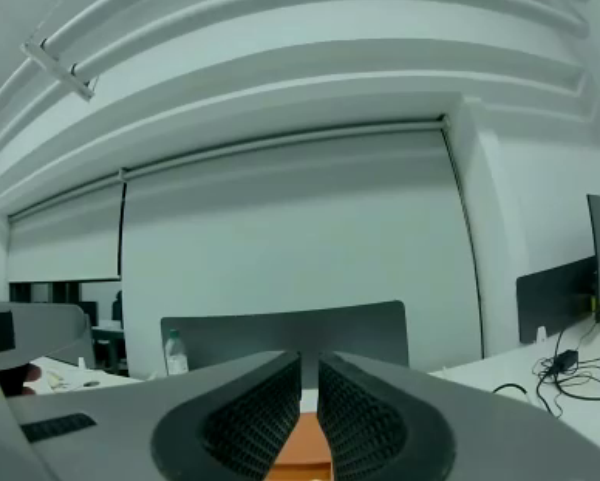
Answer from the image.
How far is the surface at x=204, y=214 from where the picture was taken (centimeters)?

111.0 centimeters.

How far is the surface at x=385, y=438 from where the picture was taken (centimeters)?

5.5 centimeters.

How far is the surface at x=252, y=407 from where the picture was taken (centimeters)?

7.0 centimeters.

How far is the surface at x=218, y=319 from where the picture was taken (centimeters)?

72.7 centimeters.

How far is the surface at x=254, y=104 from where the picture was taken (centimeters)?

92.1 centimeters.

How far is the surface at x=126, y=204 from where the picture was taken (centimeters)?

120.5 centimeters.

